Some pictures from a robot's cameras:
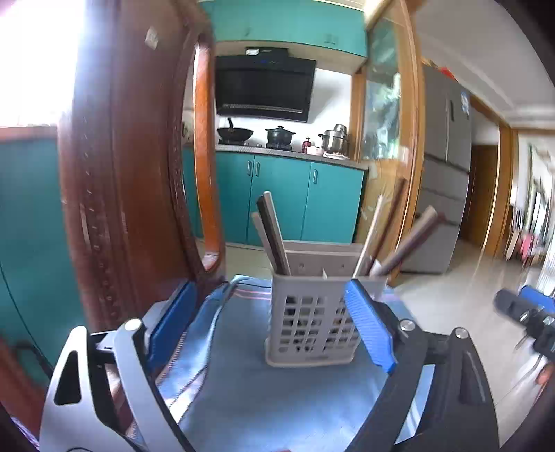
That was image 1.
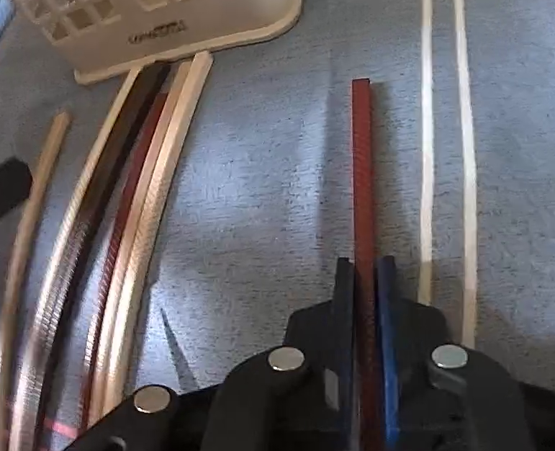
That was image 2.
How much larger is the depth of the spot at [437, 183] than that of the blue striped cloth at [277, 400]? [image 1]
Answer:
Roughly 108.1 centimeters.
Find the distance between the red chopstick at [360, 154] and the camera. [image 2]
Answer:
Roughly 14.4 centimeters.
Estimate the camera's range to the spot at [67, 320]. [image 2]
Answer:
Roughly 16.6 centimeters.
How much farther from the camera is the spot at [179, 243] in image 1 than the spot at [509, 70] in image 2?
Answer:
12.1 centimeters.
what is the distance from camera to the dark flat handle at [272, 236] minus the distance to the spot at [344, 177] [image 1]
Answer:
Roughly -130.1 centimeters.
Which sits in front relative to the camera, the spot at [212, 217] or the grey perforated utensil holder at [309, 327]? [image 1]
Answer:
The grey perforated utensil holder at [309, 327].
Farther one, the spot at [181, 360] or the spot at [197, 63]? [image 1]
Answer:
The spot at [197, 63].
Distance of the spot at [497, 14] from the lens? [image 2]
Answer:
Roughly 14.1 centimeters.
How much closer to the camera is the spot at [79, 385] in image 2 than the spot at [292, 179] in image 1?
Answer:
138.5 centimeters.
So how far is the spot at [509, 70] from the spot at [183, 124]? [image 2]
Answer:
Roughly 12.9 centimeters.
